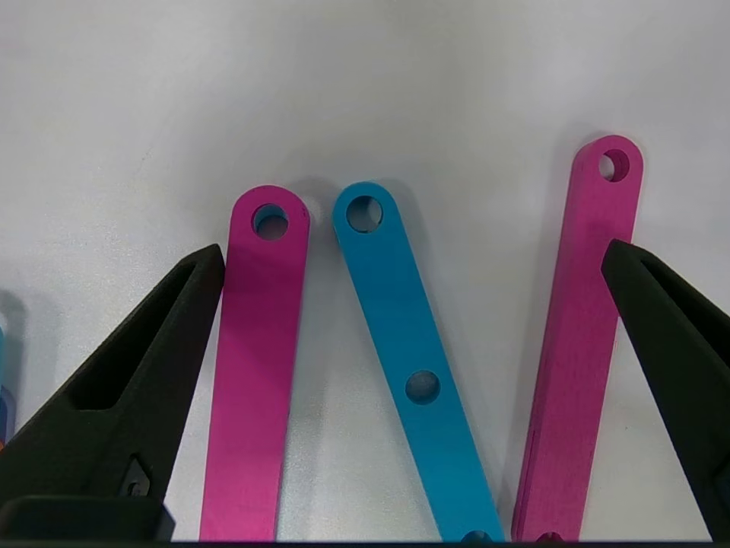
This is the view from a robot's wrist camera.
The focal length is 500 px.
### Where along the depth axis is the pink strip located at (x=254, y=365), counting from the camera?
130 mm.

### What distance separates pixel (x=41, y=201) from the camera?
134 mm.

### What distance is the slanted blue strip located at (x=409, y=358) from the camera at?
136 mm.

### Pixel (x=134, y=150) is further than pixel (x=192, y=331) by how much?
28 mm.

